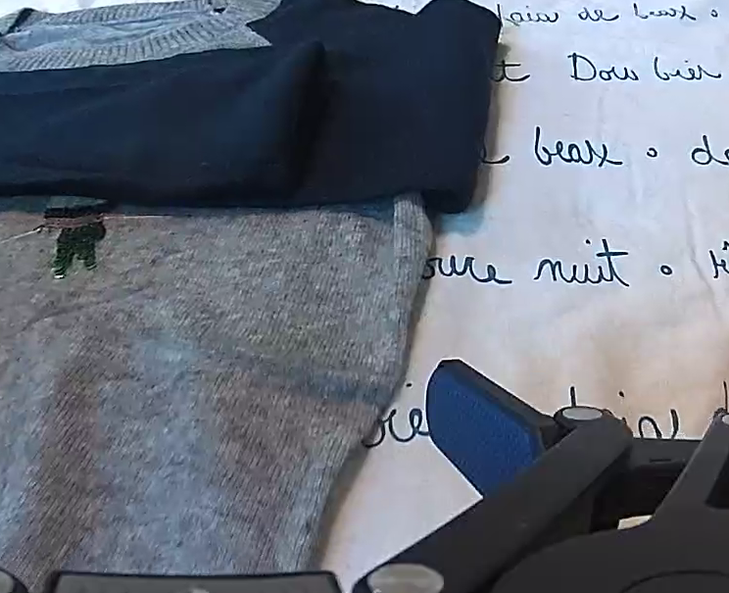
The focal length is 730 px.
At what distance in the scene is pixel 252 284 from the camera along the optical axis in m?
0.250

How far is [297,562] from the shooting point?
0.175 meters

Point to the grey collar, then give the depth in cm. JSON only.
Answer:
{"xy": [123, 31], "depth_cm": 41.5}

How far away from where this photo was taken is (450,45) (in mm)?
325

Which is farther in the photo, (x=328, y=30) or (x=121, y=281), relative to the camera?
(x=328, y=30)

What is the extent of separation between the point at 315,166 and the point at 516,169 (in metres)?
0.082

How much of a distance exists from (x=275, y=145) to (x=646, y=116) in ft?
0.558

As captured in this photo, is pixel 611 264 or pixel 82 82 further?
pixel 82 82

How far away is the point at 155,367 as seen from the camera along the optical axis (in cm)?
22.4

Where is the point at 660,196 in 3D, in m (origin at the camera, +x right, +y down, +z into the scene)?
(0.120, -0.035, 0.274)

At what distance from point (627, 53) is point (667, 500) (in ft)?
1.068

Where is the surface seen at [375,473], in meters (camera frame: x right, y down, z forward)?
(0.004, 0.049, 0.200)

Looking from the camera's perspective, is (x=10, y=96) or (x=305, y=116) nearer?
(x=305, y=116)

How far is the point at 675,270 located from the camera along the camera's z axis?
0.246m

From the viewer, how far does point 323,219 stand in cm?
27.3

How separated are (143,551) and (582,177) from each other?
0.212 meters

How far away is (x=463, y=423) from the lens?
0.408 ft

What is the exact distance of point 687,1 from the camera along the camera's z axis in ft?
1.268
